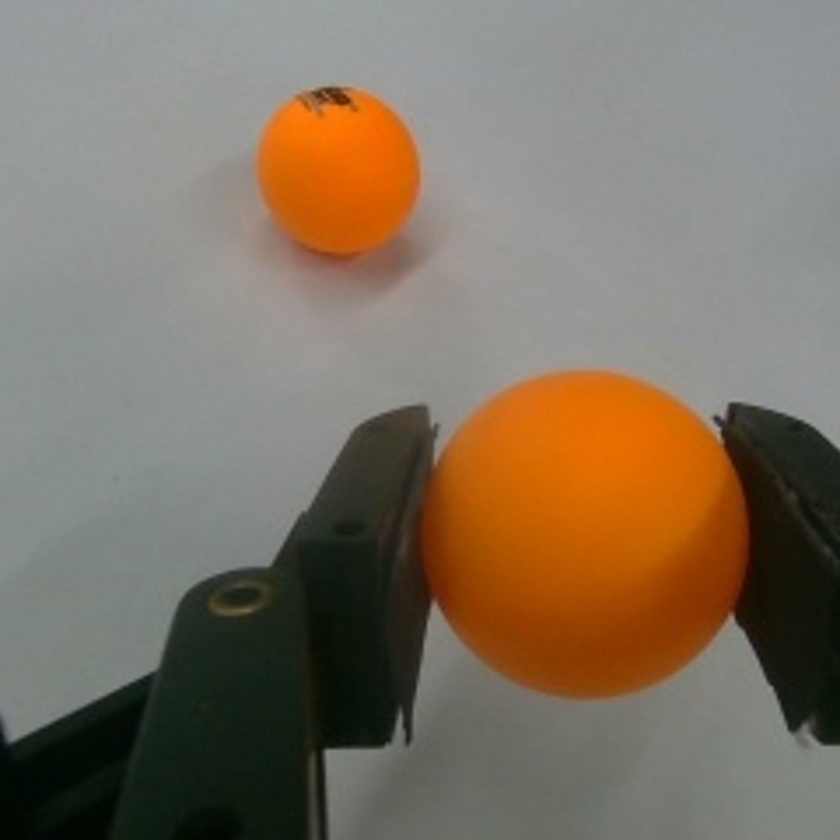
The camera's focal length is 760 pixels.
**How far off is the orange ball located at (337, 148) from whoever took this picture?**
6.9 inches.

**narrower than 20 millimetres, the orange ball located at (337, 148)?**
no

